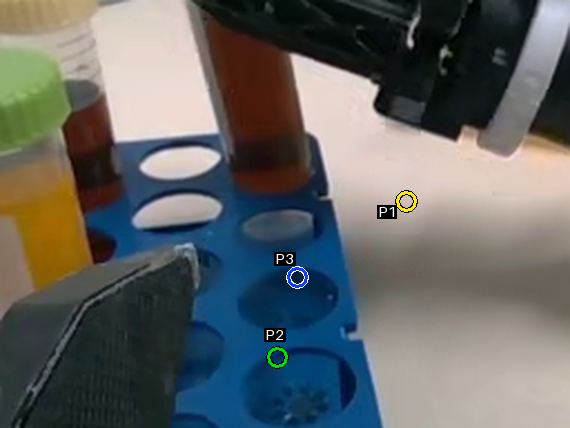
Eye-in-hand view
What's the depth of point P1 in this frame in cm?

35.8 cm

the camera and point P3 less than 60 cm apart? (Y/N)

Y

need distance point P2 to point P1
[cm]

14.0 cm

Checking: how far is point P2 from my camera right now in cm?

23.6 cm

